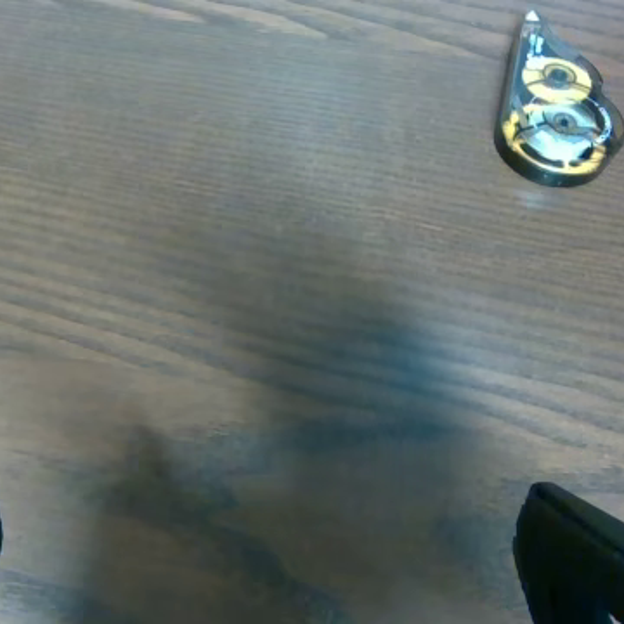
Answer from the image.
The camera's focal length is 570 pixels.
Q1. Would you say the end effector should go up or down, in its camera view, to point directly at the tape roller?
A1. up

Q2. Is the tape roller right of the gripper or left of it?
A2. right

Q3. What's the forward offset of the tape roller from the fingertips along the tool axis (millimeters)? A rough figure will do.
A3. 165 millimetres

